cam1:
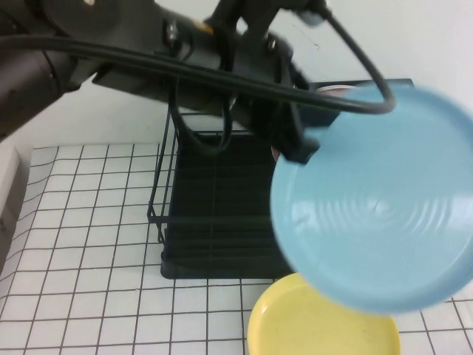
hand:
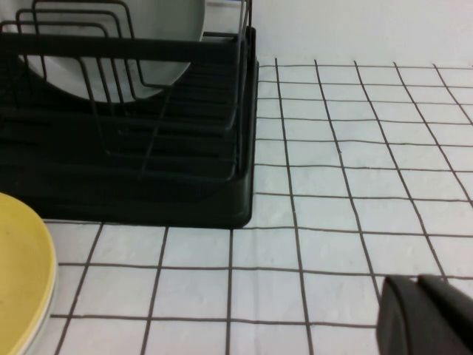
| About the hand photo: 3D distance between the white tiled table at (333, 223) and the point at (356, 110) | 18.9cm |
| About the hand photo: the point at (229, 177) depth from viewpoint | 34.5cm |
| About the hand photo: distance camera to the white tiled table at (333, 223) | 37.5cm |
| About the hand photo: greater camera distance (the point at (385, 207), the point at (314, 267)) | the point at (385, 207) |
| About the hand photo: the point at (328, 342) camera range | 29.6cm |
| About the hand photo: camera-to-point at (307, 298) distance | 31.9cm |
